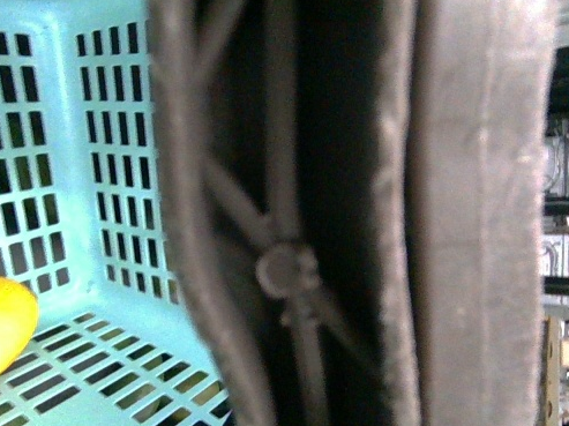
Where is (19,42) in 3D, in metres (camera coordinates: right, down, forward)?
(-0.161, -0.103, 0.288)

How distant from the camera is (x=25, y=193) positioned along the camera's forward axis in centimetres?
30.5

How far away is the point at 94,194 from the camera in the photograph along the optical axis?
0.328 m

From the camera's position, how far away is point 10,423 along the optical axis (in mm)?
240

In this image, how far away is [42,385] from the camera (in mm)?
271

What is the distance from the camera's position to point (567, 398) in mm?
84

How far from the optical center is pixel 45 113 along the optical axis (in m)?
0.305

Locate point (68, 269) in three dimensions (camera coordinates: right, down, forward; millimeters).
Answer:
(-155, 41, 331)

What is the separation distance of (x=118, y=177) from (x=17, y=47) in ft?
0.312

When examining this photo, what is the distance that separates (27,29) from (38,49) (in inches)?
0.47

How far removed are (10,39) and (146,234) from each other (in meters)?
0.142

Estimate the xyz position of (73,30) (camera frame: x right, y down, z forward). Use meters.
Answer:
(-0.131, -0.113, 0.294)

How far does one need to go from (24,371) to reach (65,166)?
136mm

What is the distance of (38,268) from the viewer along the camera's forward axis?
1.031ft

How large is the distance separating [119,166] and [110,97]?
45mm

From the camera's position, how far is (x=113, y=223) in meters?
0.329

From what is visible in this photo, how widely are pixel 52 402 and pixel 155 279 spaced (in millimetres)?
100

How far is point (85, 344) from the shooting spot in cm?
30.7
